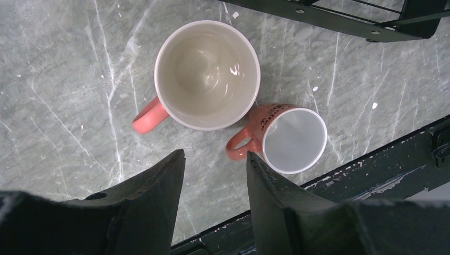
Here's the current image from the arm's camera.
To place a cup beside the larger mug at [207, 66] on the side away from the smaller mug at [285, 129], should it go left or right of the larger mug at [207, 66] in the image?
Left
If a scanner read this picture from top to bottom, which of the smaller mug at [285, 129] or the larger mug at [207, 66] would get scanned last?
The smaller mug
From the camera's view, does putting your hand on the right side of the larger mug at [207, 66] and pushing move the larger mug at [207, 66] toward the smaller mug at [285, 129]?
No
